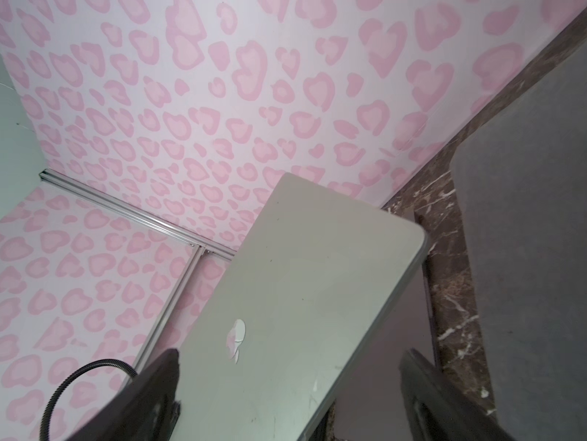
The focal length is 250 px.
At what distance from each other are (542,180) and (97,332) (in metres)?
0.95

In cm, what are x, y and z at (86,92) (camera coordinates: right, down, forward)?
(-50.4, -28.9, 58.5)

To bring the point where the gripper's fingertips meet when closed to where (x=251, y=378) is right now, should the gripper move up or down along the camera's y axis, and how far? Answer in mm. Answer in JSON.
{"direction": "down", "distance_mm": 60}

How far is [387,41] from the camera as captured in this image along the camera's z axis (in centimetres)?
38.8

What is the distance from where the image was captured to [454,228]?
346 mm

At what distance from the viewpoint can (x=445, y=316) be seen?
307 millimetres

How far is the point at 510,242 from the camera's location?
0.23 meters

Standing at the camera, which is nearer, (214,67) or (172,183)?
(214,67)

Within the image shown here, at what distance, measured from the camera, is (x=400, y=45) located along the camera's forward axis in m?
0.39

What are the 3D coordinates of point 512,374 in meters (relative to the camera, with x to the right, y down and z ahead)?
(0.171, 0.112, 0.196)

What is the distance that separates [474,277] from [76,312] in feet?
3.03

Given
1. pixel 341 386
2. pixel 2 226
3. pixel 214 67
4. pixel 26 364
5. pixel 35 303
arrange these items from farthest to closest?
pixel 2 226
pixel 35 303
pixel 26 364
pixel 214 67
pixel 341 386

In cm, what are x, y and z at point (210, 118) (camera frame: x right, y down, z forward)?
(-19.0, -21.7, 55.8)

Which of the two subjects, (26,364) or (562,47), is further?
(26,364)

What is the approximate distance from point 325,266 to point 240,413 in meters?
0.12

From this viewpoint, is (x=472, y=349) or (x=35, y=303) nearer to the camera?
(x=472, y=349)

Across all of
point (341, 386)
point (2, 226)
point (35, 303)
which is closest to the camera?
point (341, 386)

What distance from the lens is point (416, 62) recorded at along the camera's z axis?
39.7cm

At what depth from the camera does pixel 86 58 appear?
1.726 ft

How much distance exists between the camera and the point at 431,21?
360 mm

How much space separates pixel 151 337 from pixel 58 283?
31.0cm

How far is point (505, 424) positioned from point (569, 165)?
7.85 inches

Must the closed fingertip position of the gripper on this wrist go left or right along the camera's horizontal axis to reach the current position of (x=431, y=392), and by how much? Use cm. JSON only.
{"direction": "right", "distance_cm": 4.4}

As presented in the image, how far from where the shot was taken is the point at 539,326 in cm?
19.1

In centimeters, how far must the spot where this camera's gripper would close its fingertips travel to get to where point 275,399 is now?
8.6

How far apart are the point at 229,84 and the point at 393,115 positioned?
324 mm

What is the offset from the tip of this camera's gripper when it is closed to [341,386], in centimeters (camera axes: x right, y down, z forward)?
(2.8, 3.3, 4.0)
